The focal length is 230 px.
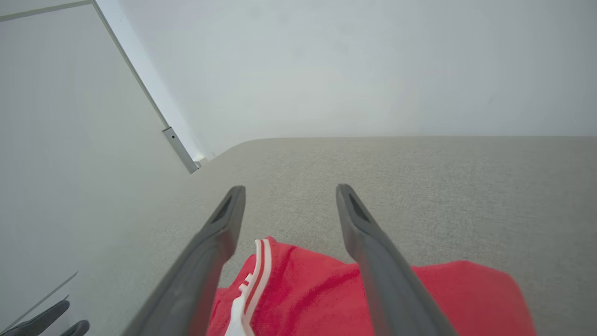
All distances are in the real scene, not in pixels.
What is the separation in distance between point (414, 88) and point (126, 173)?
99.7 centimetres

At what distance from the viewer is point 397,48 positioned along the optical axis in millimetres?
461

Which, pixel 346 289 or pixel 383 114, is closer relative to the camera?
pixel 346 289

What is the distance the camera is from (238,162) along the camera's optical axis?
1.521 ft

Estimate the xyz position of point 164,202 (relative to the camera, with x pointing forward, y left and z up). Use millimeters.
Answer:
(441, 262, -34)

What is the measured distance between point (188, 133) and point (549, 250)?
1121 mm

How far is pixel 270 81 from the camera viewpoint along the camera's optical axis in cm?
66.9

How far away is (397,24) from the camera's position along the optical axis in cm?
43.9

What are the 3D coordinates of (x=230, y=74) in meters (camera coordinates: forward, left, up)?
(0.724, 0.219, 0.351)

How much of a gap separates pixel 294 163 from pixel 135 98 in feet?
2.76

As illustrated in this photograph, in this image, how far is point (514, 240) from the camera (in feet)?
0.52

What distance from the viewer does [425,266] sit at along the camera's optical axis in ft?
0.54

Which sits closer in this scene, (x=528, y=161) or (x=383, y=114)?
(x=528, y=161)

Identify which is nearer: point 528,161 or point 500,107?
point 528,161

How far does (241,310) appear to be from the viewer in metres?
0.17

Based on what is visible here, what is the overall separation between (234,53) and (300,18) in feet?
0.79

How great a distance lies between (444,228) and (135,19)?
44.22 inches

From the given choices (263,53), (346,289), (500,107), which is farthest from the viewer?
(263,53)

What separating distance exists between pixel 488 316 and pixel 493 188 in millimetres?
124

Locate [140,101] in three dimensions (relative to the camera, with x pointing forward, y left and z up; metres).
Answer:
(0.870, 0.615, 0.325)

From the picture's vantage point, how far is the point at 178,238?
1.045ft

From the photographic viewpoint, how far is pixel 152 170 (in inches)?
36.38

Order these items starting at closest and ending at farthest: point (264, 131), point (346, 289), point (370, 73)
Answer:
point (346, 289) → point (370, 73) → point (264, 131)
